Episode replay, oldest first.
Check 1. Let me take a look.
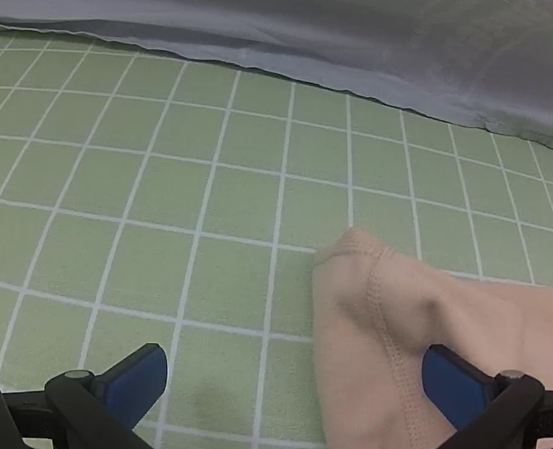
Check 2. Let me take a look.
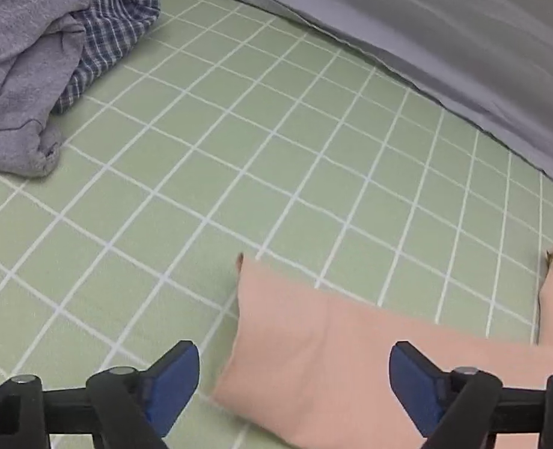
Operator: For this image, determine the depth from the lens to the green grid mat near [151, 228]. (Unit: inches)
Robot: The depth is 10.1 inches.
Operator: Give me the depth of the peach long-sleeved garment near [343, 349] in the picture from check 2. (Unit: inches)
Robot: Looks like 9.4 inches.
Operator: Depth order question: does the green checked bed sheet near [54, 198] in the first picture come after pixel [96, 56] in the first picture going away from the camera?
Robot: no
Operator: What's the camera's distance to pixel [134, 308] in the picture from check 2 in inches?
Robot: I'd say 8.9 inches.
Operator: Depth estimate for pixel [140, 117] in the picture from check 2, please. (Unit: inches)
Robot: Pixel [140, 117] in the picture from check 2 sits about 12.1 inches away.
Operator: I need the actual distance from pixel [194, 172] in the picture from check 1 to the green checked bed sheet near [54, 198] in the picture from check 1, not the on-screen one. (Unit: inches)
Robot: I get 3.1 inches.
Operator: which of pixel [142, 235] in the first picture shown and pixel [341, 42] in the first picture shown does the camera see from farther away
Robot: Farther: pixel [341, 42] in the first picture shown
